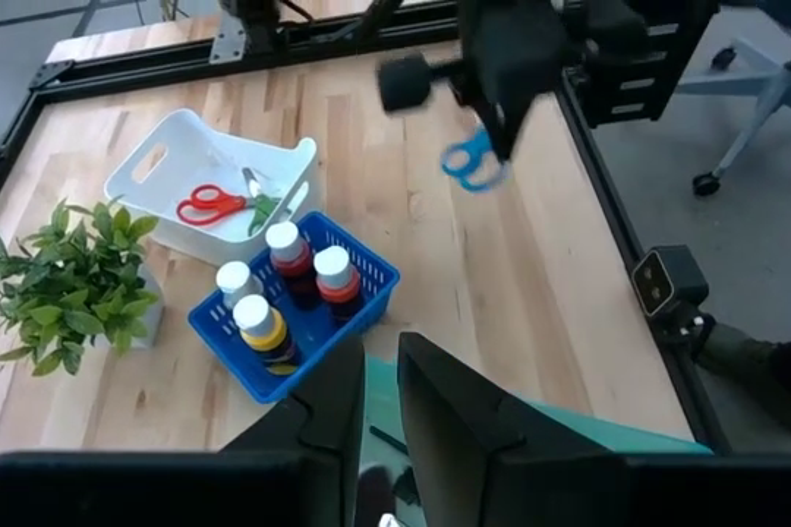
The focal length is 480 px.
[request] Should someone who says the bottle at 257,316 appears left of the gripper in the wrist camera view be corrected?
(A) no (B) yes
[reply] A
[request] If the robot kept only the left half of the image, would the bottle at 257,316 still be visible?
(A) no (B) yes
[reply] B
